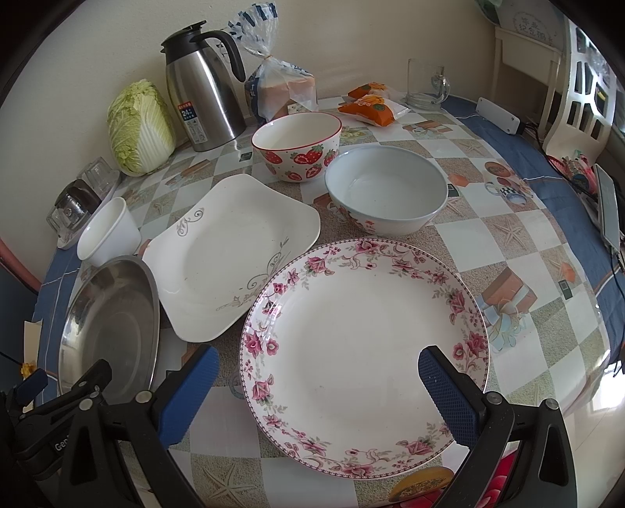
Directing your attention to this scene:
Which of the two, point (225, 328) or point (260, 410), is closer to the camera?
point (260, 410)

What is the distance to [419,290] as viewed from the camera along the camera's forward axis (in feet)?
0.60

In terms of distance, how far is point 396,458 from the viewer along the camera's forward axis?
0.11m

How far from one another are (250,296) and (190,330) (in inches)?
2.27

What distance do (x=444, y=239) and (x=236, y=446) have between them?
0.867ft

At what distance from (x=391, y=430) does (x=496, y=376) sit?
98mm

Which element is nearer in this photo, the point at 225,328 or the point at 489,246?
the point at 225,328

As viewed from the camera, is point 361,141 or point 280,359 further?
point 361,141

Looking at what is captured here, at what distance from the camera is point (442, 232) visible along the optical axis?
0.22m

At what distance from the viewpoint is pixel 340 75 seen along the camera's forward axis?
0.41 metres

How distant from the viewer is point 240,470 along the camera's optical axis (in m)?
0.13

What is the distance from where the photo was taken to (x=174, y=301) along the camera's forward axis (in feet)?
0.66

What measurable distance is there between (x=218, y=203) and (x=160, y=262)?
98mm

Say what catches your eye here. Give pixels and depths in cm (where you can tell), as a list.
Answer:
- pale blue-rimmed white bowl (386, 191): 23.4 cm
- black handle (234, 53)

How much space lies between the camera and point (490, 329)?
0.536 ft

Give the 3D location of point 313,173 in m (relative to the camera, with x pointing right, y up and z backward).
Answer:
(-0.003, 0.120, -0.266)

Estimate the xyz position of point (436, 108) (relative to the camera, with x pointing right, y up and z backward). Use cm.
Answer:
(26.1, 36.5, -38.0)

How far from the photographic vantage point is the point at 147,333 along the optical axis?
0.667 feet
